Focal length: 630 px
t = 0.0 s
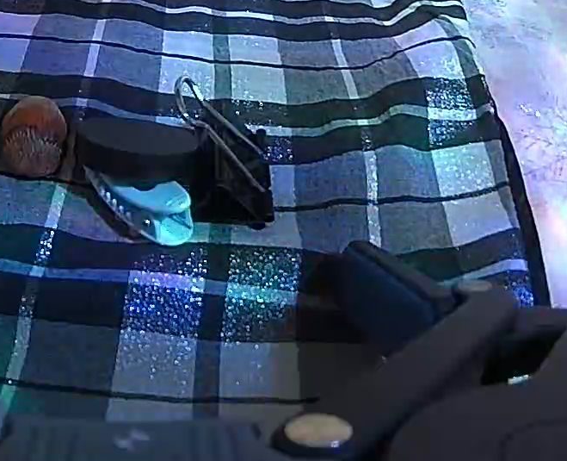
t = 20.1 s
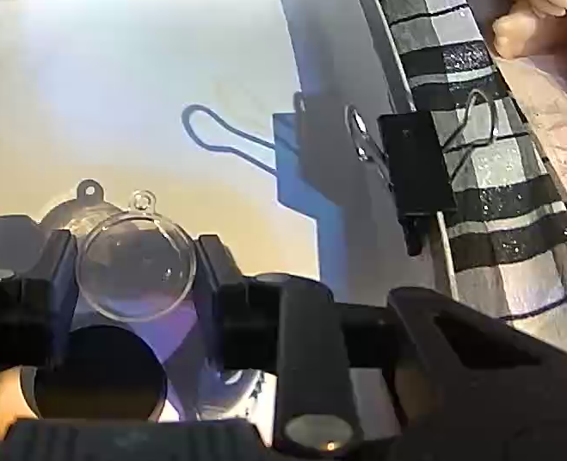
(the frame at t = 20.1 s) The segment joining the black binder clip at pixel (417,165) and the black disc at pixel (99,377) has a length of 97 mm.
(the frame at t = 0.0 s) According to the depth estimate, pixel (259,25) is 231 mm from the camera.
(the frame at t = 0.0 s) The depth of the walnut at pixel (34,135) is 161 mm.
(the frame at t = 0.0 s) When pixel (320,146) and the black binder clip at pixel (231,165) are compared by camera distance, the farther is pixel (320,146).
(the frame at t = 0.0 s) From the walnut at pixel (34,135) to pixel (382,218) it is 99 mm.
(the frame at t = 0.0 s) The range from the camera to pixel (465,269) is 172 mm.
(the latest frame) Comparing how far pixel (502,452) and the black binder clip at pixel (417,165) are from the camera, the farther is the black binder clip at pixel (417,165).
